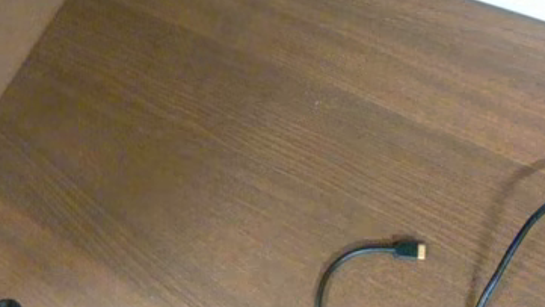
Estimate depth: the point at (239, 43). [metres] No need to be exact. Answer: Around 0.56 metres
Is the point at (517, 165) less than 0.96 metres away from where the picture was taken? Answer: Yes
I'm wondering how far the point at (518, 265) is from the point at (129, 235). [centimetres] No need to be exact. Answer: Around 38 centimetres
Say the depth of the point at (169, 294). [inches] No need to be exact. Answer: Around 19 inches
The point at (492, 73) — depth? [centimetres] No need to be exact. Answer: Around 49 centimetres
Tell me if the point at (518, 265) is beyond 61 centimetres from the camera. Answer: No
